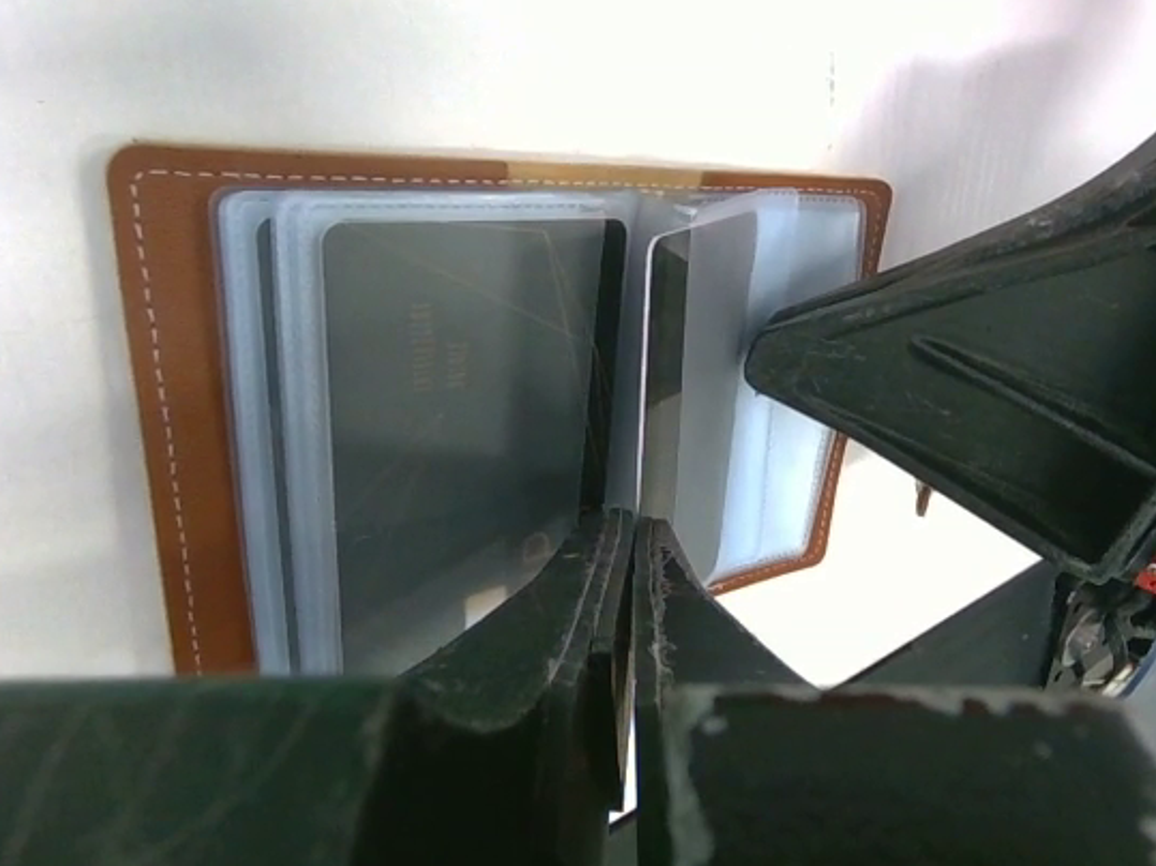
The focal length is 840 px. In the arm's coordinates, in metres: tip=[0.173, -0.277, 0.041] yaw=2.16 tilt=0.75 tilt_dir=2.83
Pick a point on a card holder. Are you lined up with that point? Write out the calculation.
Card holder: pixel (271, 264)
Going straight down, the gripper lands at: (566, 470)
Offset right in the image ~ -0.047 m
Offset up in the image ~ 0.049 m
Image right, in the arm's axes = (cos(yaw), sin(yaw)) = (cos(2.16), sin(2.16)) = (-0.556, 0.831)
Image up, in the arm's axes = (-sin(yaw), cos(yaw)) = (-0.831, -0.556)
Move = offset right * image right + offset up * image up = -0.047 * (-0.556, 0.831) + 0.049 * (-0.831, -0.556) = (-0.015, -0.066) m
Target = tip + move = (0.173, -0.277) + (-0.015, -0.066) = (0.158, -0.343) m
Length of the move = sqrt((-0.015)**2 + (-0.066)**2) = 0.068 m
Lined up (within 0.02 m)? 0.068 >= 0.02, so no
